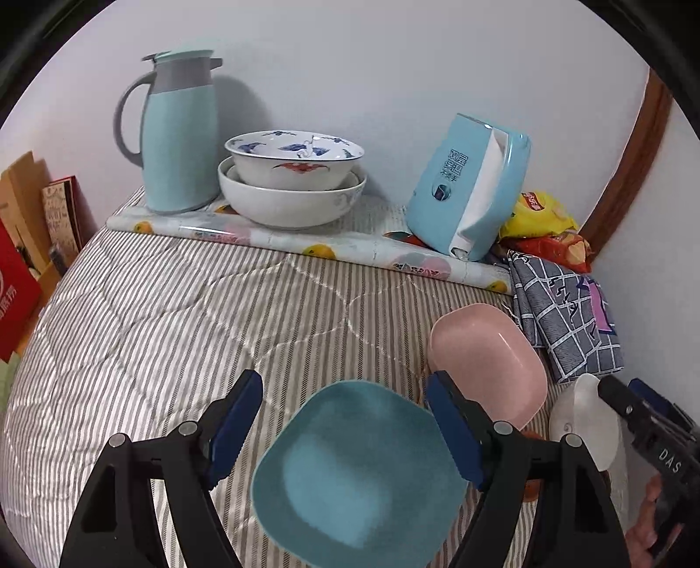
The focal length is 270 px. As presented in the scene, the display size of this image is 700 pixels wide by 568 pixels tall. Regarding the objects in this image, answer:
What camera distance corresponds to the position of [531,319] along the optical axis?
0.954 ft

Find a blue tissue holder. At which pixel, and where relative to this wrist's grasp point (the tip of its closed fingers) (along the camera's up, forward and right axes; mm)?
(473, 184), offset (182, 150, 157)

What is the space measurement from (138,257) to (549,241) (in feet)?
2.03

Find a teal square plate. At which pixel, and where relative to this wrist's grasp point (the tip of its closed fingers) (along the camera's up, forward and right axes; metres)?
(359, 472), offset (-0.088, 0.037, 0.010)

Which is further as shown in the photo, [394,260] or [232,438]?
[394,260]

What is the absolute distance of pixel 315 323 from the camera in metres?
0.26

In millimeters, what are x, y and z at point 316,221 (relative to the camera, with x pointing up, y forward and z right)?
(94, 296, -34)

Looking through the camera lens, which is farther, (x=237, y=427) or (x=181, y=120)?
(x=181, y=120)

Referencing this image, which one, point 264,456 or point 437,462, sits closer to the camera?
point 264,456

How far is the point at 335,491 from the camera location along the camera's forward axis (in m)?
0.15

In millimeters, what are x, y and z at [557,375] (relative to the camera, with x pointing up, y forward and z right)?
(-89, 248, 262)

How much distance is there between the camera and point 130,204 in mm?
319

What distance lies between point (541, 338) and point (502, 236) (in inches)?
7.25

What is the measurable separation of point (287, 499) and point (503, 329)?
28.5cm

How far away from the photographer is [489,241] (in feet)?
1.14

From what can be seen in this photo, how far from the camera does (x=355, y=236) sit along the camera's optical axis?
324 millimetres

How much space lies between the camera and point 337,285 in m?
0.29

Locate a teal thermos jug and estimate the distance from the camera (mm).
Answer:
(180,131), 239 mm

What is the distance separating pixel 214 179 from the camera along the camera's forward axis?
1.100 feet

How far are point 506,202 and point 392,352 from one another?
0.20 meters
